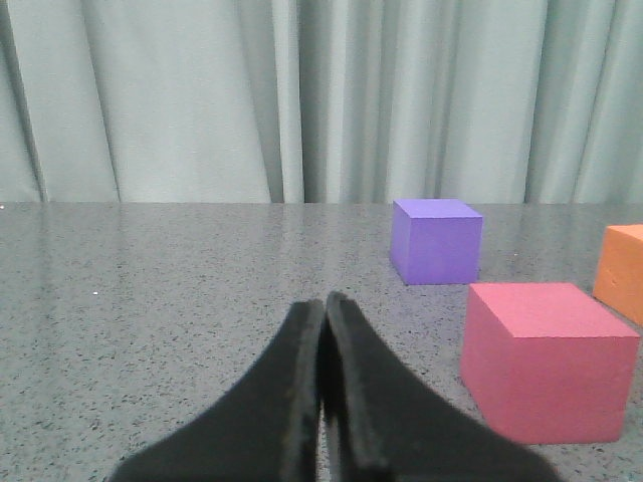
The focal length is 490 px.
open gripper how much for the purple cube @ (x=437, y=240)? I'd say 7.9 cm.
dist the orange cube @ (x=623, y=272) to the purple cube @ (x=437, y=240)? Roughly 13.6 cm.
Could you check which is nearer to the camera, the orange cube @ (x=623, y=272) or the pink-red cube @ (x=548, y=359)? The pink-red cube, it seems.
